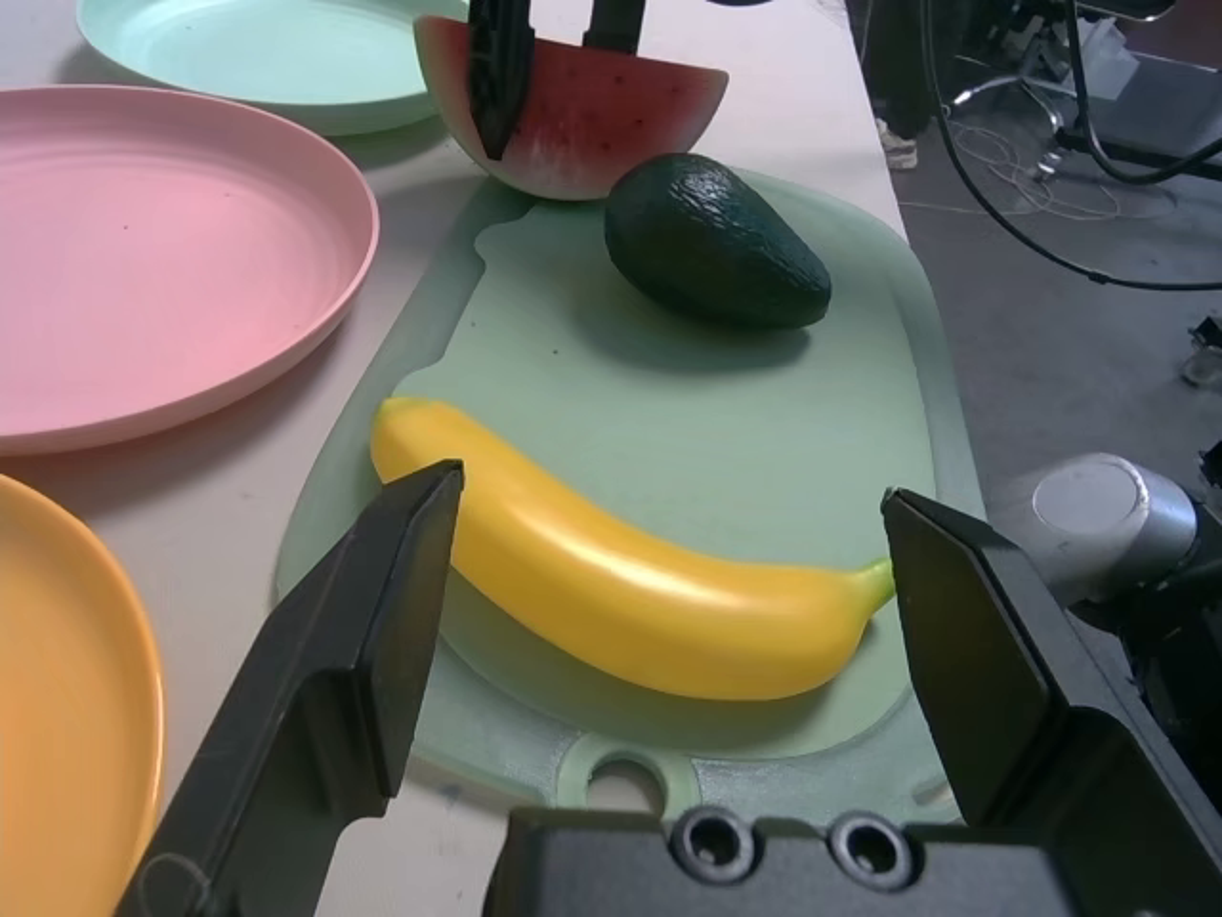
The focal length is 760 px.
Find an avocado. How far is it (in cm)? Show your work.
Position in the image: (697, 239)
Edge pixels: (628, 171), (783, 327)
Span in pixels = √((783 − 628)² + (327 − 171)²) = 220 px
Physical span ≈ 8.4 cm
Distance = focal length × physical span ÷ span in pixels = 760 × 8.4 ÷ 220 = 29.0 cm
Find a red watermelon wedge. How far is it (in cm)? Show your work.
Position in the image: (604, 113)
Edge pixels: (543, 195), (572, 47)
Span in pixels = √((572 − 543)² + (195 − 47)²) = 151 px
Physical span ≈ 6.0 cm
Distance = focal length × physical span ÷ span in pixels = 760 × 6.0 ÷ 151 = 30.2 cm
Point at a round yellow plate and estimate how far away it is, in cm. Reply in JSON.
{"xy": [83, 730], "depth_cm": 16.0}
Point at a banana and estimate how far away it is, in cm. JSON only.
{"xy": [673, 619], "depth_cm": 17.8}
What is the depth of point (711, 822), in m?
0.061
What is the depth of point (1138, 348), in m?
1.682
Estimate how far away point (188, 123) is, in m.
0.306
